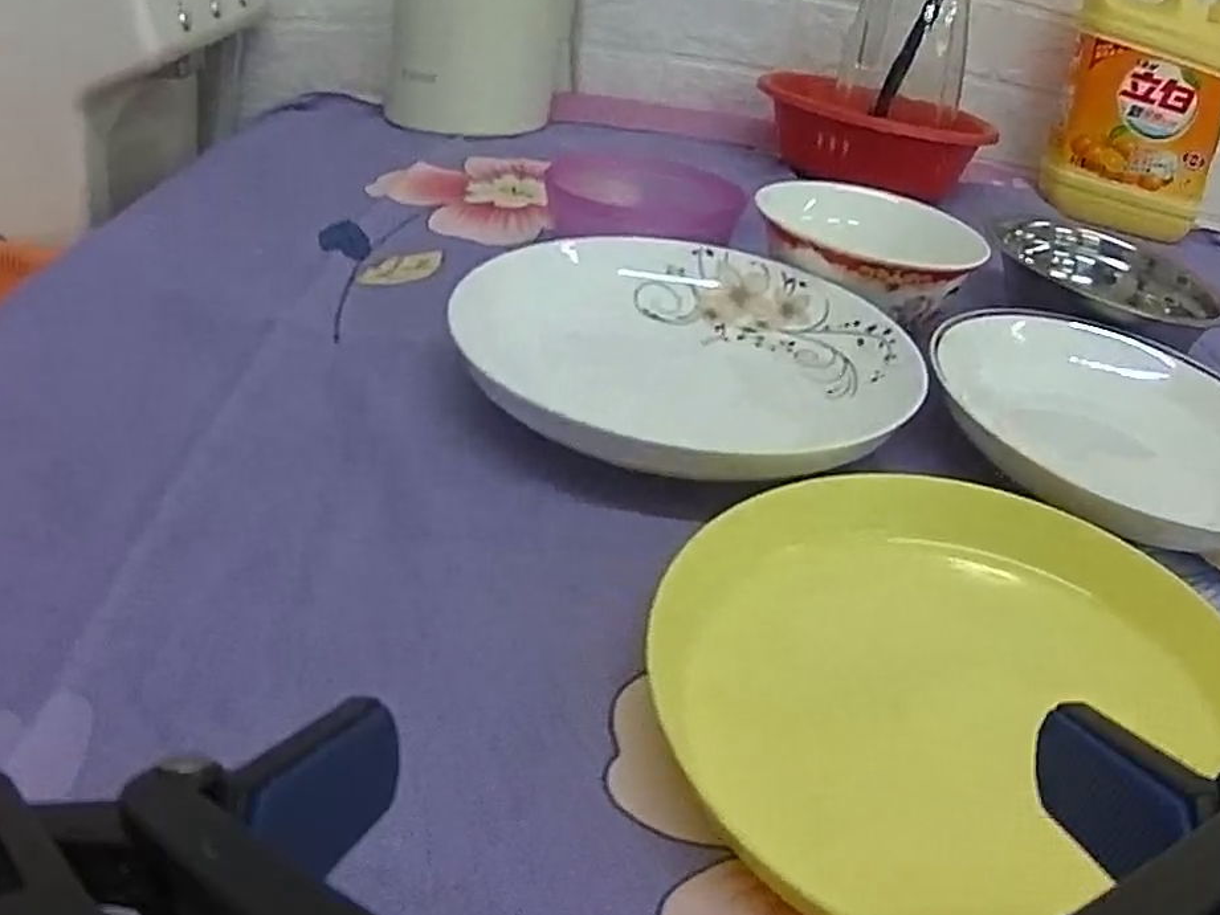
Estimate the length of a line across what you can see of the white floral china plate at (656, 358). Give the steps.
Actual size ≈ 17.2 cm
Opposite edges: (449, 327), (924, 394)
Apparent size = √((924 - 449)² + (394 - 327)²) = 480 px
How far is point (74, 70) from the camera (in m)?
0.522
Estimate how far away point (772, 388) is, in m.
0.391
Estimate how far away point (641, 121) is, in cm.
77.2
